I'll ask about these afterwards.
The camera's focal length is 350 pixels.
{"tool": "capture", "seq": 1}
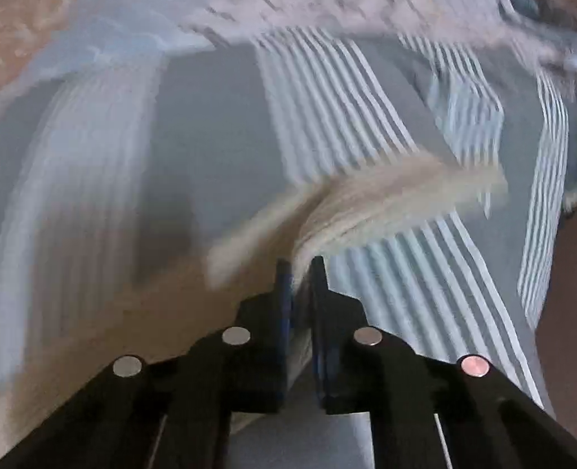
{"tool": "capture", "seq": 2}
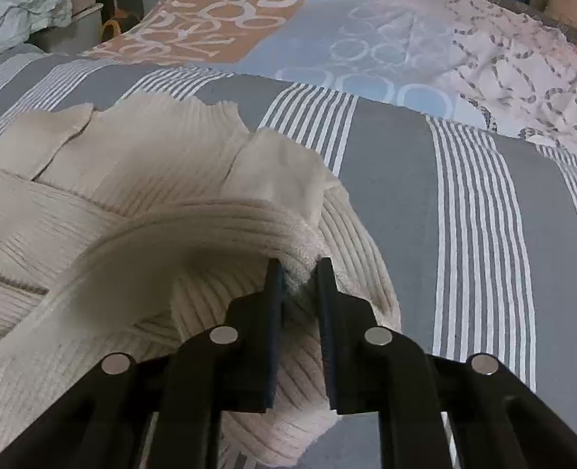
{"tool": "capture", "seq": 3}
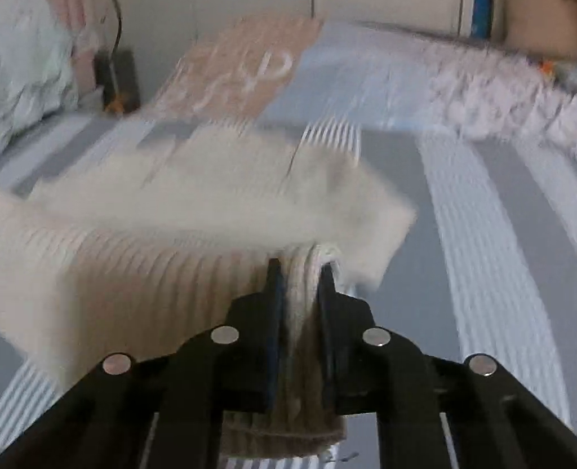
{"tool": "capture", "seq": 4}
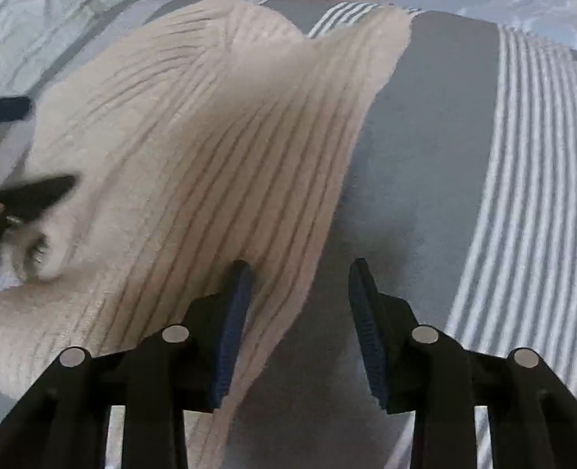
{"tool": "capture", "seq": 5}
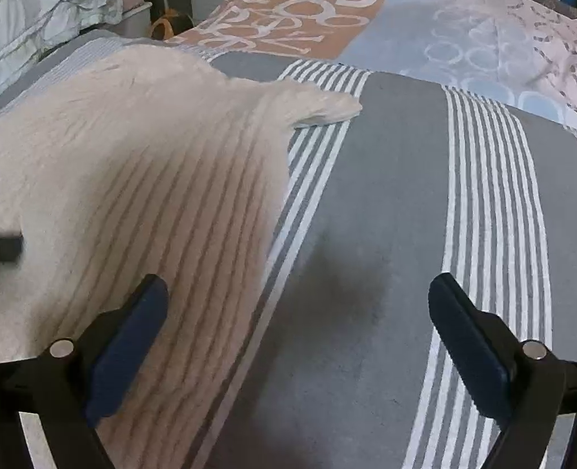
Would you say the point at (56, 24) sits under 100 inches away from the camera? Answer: yes
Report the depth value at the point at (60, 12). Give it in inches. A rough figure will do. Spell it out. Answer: forty-three inches
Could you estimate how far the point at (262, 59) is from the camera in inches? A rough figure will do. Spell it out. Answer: fourteen inches
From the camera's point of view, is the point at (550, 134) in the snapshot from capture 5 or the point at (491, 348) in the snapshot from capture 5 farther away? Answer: the point at (550, 134) in the snapshot from capture 5
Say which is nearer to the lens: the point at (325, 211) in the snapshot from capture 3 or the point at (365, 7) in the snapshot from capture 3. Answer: the point at (325, 211) in the snapshot from capture 3
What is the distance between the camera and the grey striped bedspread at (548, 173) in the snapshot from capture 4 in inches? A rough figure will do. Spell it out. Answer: seven inches
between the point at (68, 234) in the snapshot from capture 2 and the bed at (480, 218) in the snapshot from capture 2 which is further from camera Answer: the bed at (480, 218) in the snapshot from capture 2
